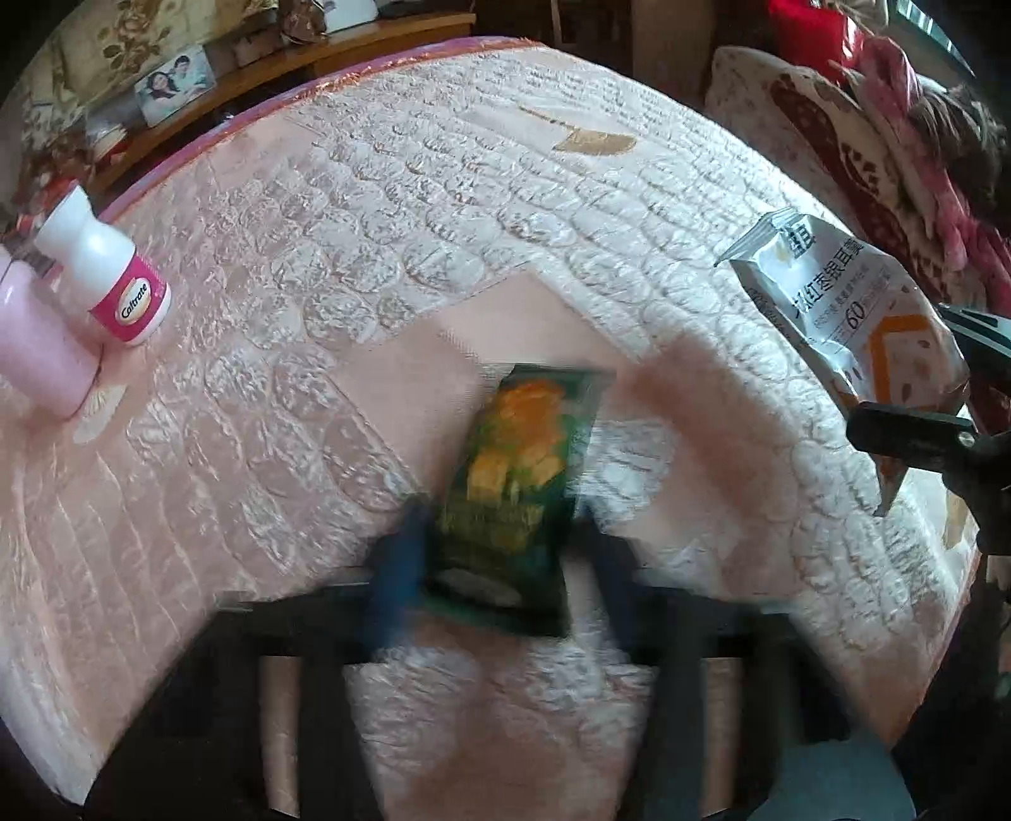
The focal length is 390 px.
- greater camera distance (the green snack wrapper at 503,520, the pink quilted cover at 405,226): pink quilted cover
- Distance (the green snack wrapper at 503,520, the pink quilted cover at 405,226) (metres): 0.161
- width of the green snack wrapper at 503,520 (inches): 1.3
